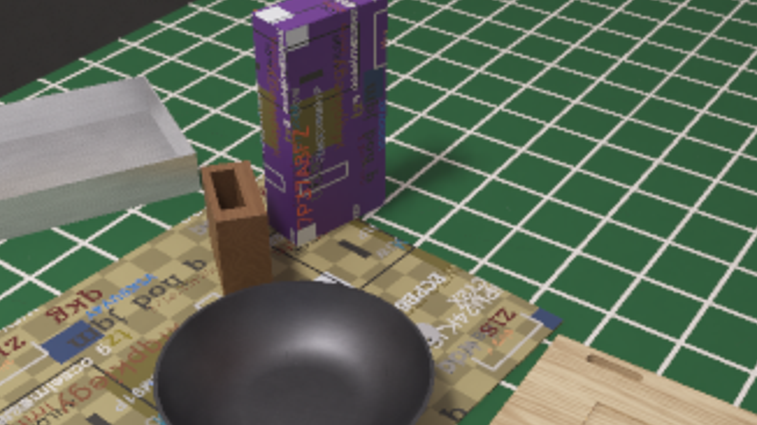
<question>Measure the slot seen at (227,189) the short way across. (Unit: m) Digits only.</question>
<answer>0.019</answer>
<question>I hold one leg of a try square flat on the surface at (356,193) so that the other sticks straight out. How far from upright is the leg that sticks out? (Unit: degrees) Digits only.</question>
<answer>90</answer>
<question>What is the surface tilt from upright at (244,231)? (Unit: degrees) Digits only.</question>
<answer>1</answer>
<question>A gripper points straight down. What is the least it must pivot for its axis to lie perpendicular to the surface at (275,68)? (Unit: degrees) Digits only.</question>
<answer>90</answer>
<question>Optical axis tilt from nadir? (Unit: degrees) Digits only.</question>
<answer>55</answer>
